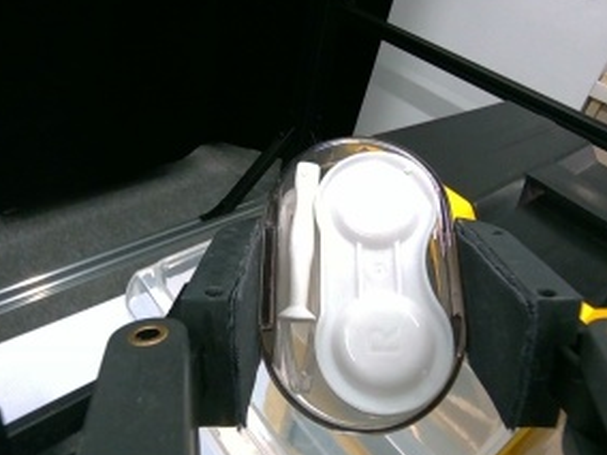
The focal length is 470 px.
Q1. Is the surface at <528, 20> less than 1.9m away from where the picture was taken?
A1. yes

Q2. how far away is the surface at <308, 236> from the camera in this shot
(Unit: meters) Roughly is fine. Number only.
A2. 0.08

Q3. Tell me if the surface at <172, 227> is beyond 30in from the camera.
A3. yes

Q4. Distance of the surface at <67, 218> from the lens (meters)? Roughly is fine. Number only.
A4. 1.50

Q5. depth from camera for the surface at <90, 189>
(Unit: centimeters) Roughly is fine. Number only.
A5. 162

